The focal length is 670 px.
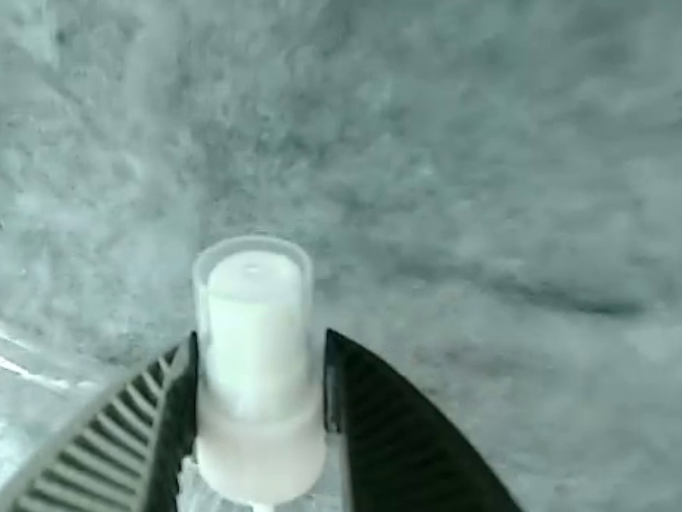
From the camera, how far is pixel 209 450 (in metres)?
0.12

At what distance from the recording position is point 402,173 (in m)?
0.14

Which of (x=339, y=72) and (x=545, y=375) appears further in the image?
(x=545, y=375)

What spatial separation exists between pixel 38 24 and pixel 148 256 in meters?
0.05

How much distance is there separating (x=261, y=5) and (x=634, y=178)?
80 millimetres

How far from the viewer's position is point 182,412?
11.5 cm

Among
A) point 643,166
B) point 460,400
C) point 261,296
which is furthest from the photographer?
point 460,400

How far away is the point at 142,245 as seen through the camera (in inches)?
5.99

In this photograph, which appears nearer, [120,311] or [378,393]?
[378,393]

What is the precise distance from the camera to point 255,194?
0.474ft

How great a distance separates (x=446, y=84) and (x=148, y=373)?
77mm

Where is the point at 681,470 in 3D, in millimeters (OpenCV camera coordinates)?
(89, 57, 183)

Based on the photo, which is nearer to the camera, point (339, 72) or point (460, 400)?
point (339, 72)

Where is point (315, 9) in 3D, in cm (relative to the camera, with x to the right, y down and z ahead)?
(-0.5, -4.5, 12.4)

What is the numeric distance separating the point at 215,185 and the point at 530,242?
6.9cm

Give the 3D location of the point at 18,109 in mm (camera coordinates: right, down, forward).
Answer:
(-67, -30, 136)

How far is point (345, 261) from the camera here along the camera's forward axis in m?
0.15

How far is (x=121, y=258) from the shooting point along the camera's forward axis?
154 millimetres

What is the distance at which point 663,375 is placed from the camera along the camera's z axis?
167mm

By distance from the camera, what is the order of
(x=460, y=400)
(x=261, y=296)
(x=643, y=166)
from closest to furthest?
(x=261, y=296) → (x=643, y=166) → (x=460, y=400)

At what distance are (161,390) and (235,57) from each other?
64 mm

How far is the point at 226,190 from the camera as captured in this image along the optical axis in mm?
144

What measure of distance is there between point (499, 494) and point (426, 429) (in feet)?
0.06
